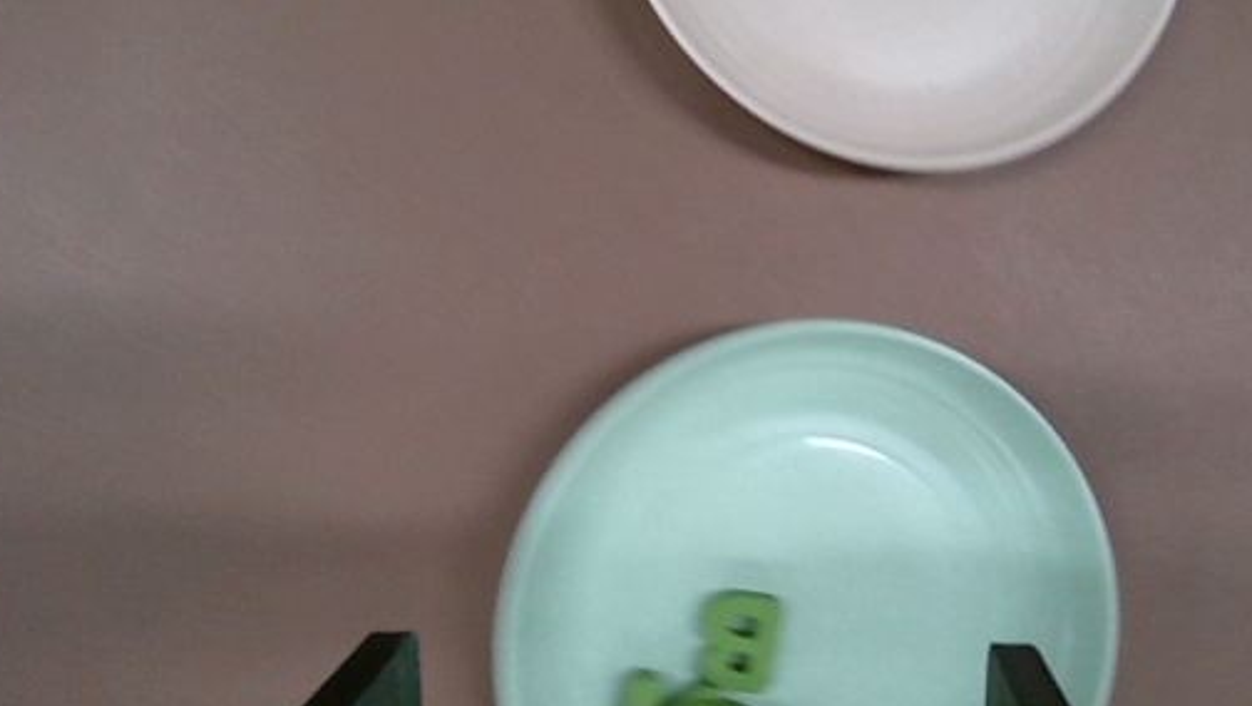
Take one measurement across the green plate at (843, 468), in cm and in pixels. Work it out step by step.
Real size ≈ 19.7 cm
Opposite edges: (498, 615), (1116, 615)
Size in pixels = 1116 − 498 = 618 px
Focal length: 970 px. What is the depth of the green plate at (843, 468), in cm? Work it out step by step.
Distance from the camera = focal length × real size / size in pixels = 970 × 19.7 / 618 = 30.9 cm
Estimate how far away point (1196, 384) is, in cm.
34.5
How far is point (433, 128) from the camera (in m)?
0.29
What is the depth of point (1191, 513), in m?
0.34
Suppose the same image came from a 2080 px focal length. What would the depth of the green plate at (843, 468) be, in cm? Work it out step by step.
Distance from the camera = focal length × real size / size in pixels = 2080 × 19.7 / 618 = 66.3 cm
